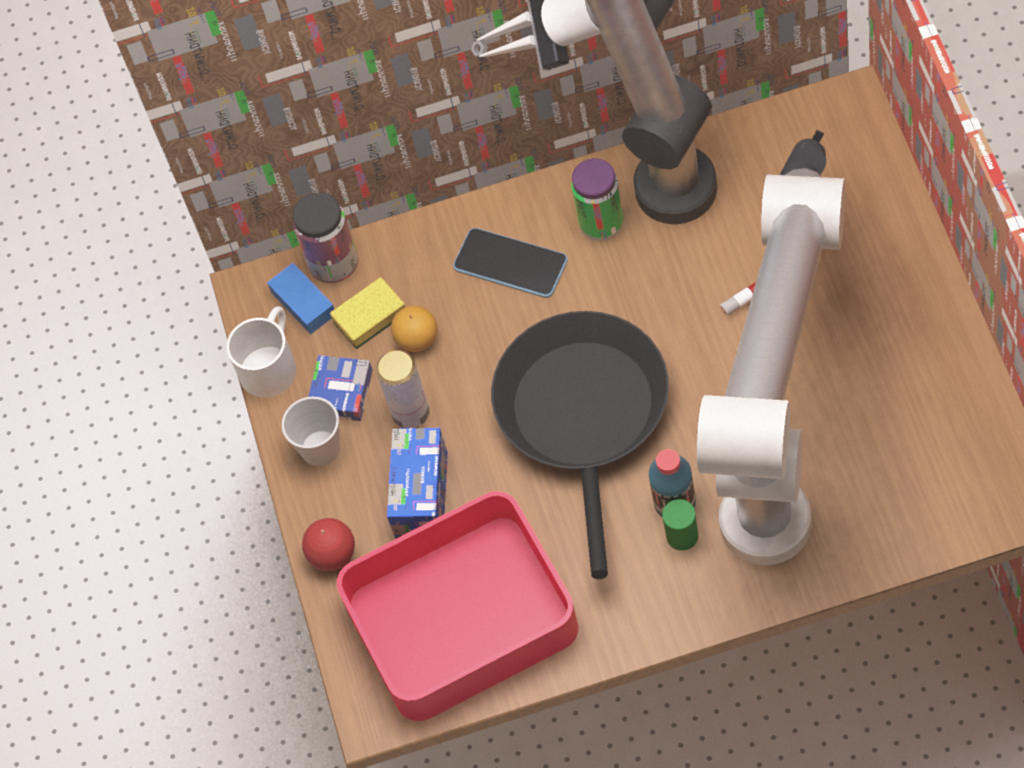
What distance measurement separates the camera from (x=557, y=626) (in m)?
3.550

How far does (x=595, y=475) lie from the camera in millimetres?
3678

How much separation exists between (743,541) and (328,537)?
54.3cm

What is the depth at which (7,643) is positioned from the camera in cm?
449.4

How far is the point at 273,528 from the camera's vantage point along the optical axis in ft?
14.871

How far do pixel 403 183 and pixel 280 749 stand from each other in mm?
906

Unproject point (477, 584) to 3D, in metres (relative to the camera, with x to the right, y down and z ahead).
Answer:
(-0.045, 0.264, 3.668)

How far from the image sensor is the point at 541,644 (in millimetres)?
3568

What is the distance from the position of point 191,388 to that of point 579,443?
3.688 feet

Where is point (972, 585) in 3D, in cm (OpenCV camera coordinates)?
(71.5, 31.3, 433.4)

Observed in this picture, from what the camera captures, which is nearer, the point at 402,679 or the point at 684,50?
the point at 402,679

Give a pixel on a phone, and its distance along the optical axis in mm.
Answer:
(510, 262), 3890 mm

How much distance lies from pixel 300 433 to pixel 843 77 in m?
0.932

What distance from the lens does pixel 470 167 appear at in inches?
165.90

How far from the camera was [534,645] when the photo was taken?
356.0cm

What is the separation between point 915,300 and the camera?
12.439ft

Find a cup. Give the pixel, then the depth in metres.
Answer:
(313, 430), 3.801 metres

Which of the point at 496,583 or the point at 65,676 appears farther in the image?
the point at 65,676

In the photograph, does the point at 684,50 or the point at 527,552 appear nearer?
the point at 527,552
